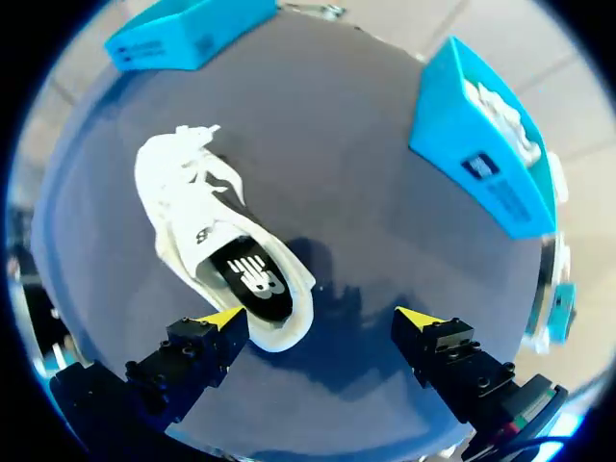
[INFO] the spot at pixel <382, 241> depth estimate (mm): 262
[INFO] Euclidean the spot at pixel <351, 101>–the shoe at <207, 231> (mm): 289
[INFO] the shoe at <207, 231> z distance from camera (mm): 130
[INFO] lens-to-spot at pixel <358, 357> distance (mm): 244
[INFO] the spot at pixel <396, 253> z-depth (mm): 264
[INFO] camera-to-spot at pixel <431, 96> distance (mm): 239
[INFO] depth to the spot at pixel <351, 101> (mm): 272
